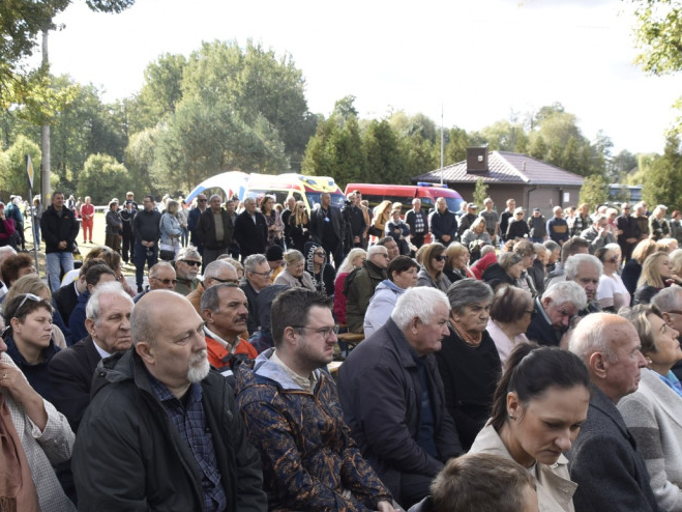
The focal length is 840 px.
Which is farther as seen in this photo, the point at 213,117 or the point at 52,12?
the point at 213,117

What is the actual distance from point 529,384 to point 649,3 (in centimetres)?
1551

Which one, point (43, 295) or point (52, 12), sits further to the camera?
point (52, 12)

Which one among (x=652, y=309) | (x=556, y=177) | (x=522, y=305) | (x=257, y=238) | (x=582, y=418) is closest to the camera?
(x=582, y=418)

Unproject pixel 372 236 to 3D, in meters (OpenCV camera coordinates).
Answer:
(0.73, -0.45, 19.78)

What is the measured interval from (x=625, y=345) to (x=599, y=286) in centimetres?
558

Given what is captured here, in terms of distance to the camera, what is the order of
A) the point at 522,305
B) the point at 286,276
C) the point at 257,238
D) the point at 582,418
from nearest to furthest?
the point at 582,418 → the point at 522,305 → the point at 286,276 → the point at 257,238

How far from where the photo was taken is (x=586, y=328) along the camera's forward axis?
356 cm

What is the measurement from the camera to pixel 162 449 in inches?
121

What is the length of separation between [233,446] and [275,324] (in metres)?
0.75

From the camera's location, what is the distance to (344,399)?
441 centimetres

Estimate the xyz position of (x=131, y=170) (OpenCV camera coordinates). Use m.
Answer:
(-17.28, -7.05, 68.94)

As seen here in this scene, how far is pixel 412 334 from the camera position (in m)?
4.52

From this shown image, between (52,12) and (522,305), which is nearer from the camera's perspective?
(522,305)

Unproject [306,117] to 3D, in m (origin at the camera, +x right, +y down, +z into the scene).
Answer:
(-2.96, -11.90, 72.51)

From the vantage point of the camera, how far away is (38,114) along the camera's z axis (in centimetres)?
2047

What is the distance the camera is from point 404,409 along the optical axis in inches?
171

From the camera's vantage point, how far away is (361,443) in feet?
14.2

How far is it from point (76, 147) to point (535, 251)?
60.3 meters

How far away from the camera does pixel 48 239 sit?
13381mm

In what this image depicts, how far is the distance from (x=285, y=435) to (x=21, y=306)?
5.37 feet

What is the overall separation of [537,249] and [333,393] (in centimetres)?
768

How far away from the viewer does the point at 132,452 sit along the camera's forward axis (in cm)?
297
